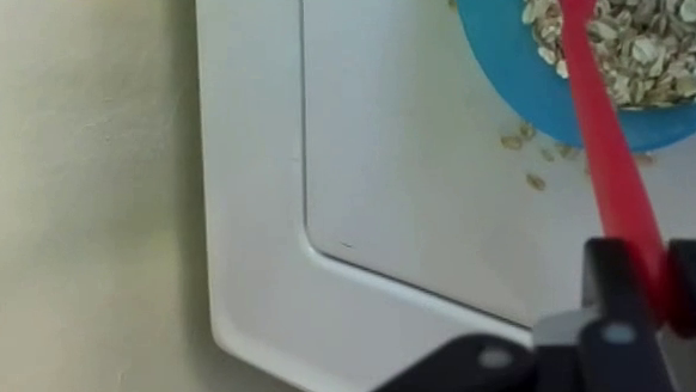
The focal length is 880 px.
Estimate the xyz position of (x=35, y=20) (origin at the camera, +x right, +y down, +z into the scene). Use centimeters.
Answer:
(-16.8, -9.6, 51.4)

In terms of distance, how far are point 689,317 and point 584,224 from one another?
0.20 meters

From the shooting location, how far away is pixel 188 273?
61.8 cm

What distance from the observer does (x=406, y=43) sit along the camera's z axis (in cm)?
38.8

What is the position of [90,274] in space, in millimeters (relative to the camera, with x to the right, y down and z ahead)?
(-155, 48, 570)

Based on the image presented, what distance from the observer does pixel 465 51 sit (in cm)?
36.3

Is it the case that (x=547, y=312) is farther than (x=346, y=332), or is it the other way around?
(x=346, y=332)

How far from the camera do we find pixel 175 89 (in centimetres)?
58.2

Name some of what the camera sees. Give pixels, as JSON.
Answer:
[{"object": "red spoon", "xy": [598, 108]}]

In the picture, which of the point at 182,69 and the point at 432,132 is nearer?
the point at 432,132

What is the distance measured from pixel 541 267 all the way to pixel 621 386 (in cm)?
25.3

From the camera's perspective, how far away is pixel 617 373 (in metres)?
0.11

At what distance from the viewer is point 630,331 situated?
12.3cm

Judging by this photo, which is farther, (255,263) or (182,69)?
(182,69)

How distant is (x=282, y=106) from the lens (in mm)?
462

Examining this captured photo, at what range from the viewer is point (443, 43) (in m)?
0.37

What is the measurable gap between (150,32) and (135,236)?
0.13 meters

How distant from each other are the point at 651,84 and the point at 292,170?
0.23m
